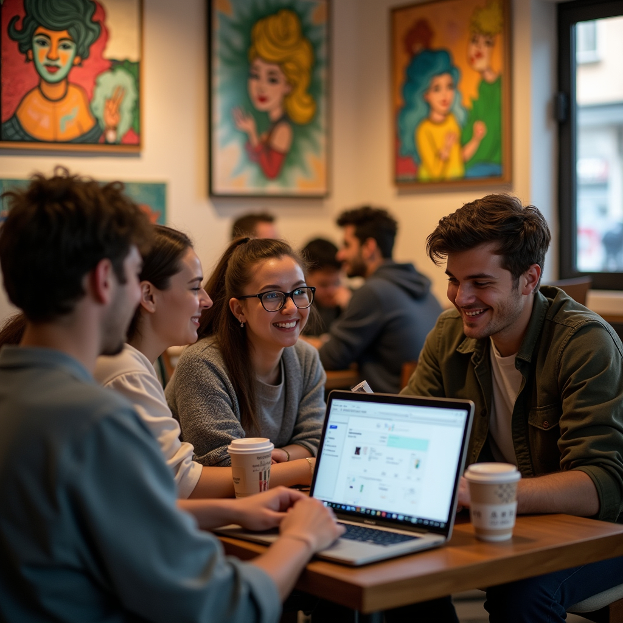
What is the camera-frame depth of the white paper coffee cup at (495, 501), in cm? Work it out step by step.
Opposite edges: (492, 462), (492, 541)
Physical size parallel to the image plane ≈ 14.0 cm
Size in pixels = 541 - 462 = 79 px
Focal length ≈ 810 px
Distance = focal length · physical size / size in pixels = 810 · 14.0 / 79 = 143.5 cm
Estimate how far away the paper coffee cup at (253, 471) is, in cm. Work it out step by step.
Opposite edges: (248, 437), (248, 496)
Physical size parallel to the image plane ≈ 12.3 cm
Size in pixels = 496 - 437 = 59 px
Distance = focal length · physical size / size in pixels = 810 · 12.3 / 59 = 168.9 cm
